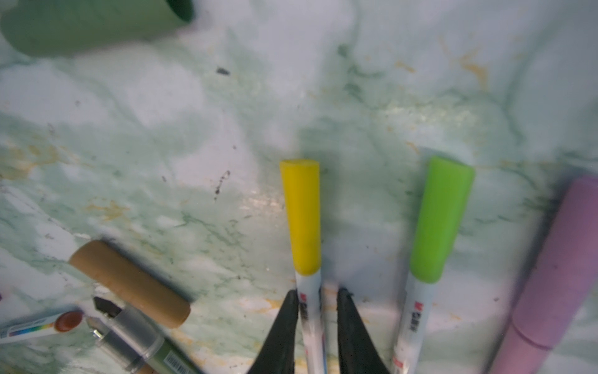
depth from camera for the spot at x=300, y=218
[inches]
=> 2.6 in
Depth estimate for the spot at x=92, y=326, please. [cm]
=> 12.5 cm
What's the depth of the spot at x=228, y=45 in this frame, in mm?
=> 64 mm
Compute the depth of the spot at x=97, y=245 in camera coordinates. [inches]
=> 3.9 in
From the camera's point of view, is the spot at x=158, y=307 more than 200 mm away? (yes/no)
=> no
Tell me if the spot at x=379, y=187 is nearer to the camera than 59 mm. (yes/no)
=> no
